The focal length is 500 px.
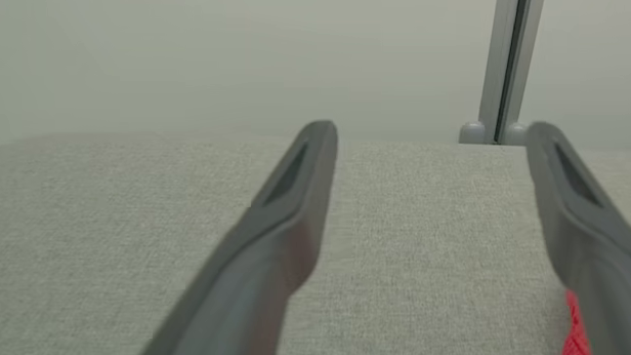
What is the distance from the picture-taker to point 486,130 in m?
0.772

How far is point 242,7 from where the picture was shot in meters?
0.727

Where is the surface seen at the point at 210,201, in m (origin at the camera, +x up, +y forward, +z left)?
(-0.015, 0.396, 0.072)

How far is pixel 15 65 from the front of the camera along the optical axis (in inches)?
32.98

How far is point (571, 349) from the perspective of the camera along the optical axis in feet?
0.738

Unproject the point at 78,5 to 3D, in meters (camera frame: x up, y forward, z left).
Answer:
(0.241, 0.766, 0.324)

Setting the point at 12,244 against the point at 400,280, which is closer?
the point at 400,280

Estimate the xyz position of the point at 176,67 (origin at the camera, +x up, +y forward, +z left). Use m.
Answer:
(0.164, 0.795, 0.199)

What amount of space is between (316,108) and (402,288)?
524 mm

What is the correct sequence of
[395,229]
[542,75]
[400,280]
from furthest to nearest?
[542,75]
[395,229]
[400,280]

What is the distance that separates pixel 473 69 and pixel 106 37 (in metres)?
0.532

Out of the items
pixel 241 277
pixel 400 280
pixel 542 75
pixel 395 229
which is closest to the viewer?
pixel 241 277

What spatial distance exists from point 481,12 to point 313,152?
659 mm

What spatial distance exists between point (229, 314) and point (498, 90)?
73.5 cm

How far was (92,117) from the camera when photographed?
0.868 m

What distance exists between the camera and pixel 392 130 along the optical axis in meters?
0.793

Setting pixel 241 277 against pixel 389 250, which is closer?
pixel 241 277

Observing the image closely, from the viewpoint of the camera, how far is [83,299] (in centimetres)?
32.0

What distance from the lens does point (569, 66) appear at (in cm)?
69.2

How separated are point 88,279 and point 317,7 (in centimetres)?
49.1

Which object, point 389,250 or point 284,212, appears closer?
point 284,212

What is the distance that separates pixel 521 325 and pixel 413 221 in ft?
0.359

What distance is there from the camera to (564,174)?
0.082 m
